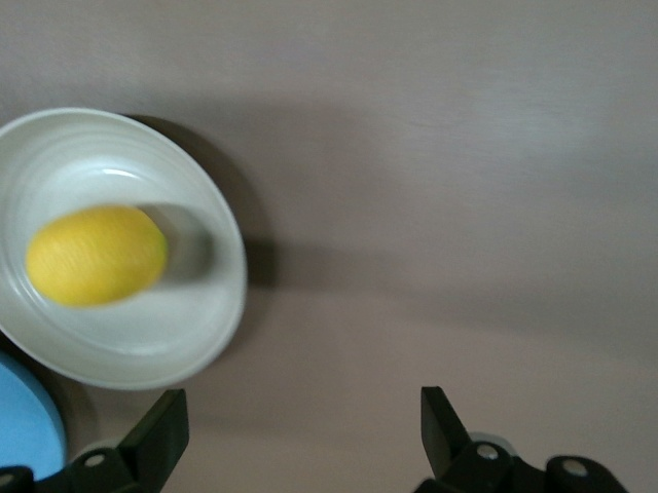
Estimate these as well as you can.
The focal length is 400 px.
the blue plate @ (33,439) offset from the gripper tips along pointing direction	17 centimeters.
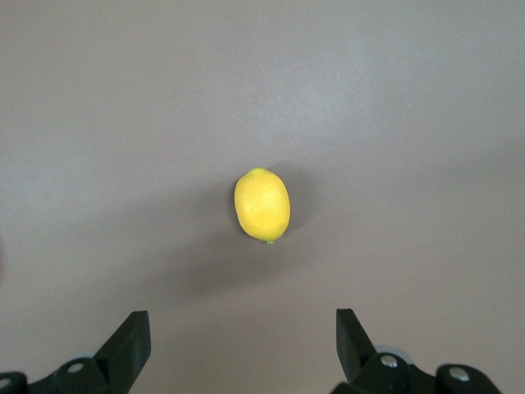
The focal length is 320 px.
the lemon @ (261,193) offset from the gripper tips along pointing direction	20 centimeters.
